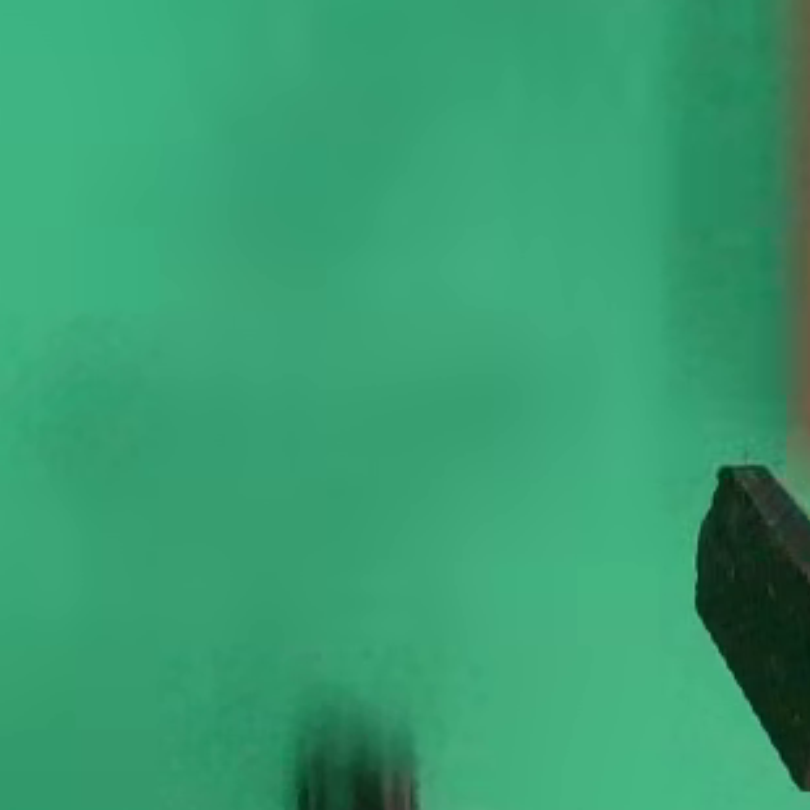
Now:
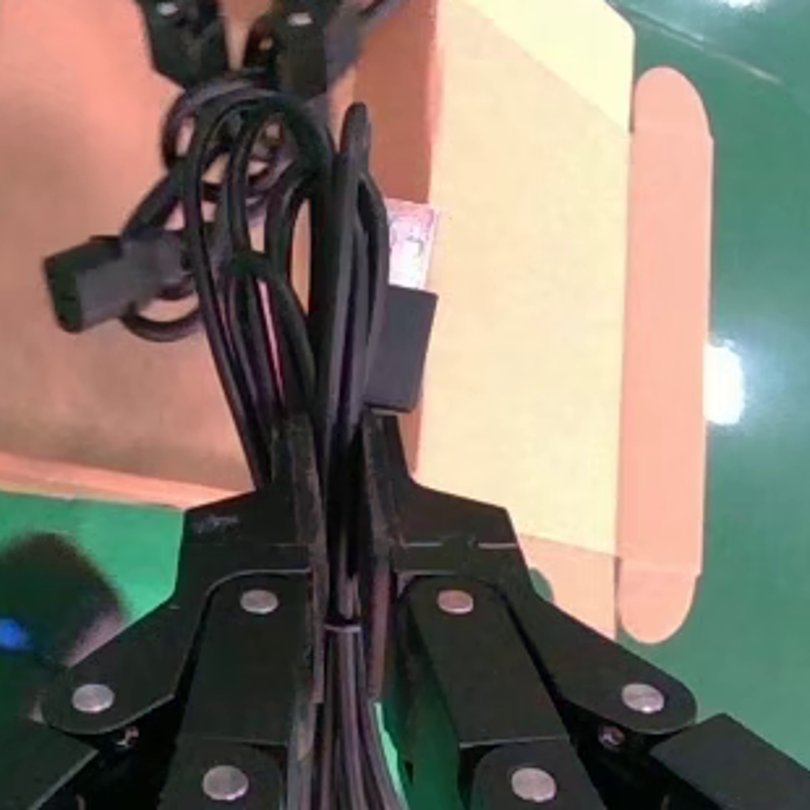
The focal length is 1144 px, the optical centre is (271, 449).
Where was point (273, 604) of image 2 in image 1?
on the gripper
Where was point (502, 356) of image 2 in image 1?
out of view
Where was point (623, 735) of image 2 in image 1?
on the gripper
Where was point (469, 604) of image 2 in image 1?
on the gripper
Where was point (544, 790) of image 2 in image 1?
on the gripper
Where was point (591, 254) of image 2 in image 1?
out of view
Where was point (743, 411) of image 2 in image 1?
out of view
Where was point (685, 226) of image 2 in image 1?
out of view
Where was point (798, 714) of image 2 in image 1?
out of view
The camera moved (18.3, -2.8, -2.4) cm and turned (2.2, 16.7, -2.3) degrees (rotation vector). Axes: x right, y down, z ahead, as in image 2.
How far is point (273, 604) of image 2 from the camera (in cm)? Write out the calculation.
In image 1: it moves with the camera, so can't triangulate
Depth ≈ 11.8 cm
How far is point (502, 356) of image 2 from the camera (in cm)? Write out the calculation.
In image 1: out of view, so can't triangulate
Depth ≈ 46.5 cm
